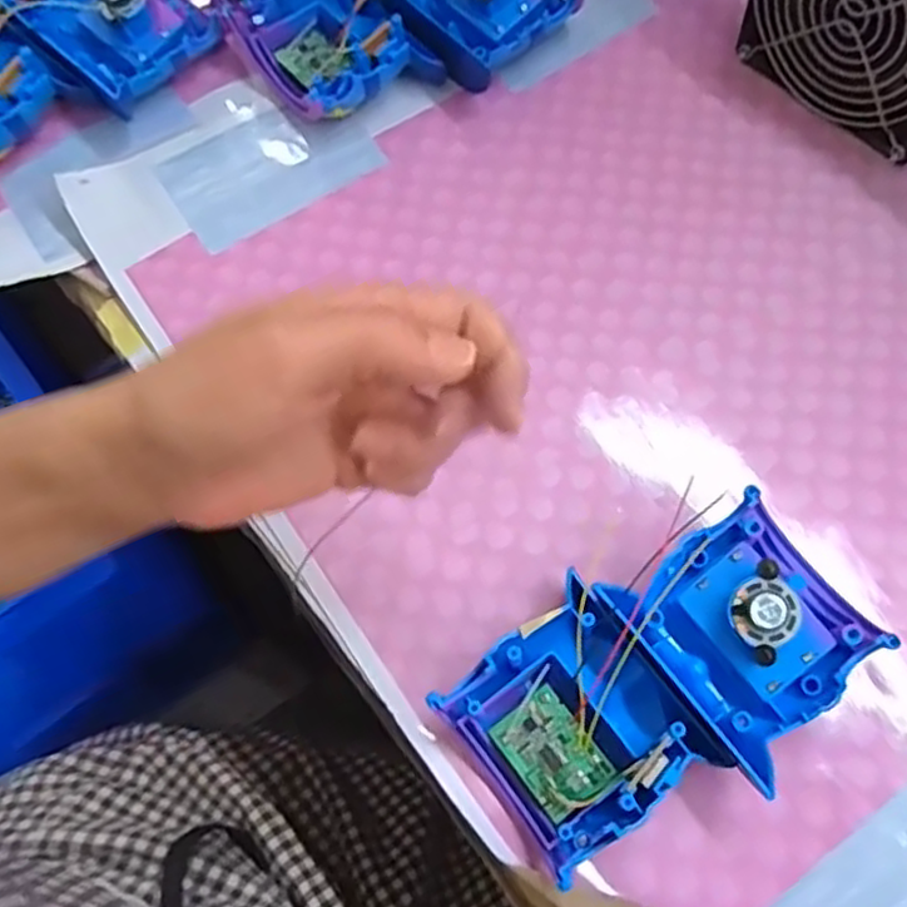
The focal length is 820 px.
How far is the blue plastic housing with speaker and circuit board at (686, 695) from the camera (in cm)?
32.0
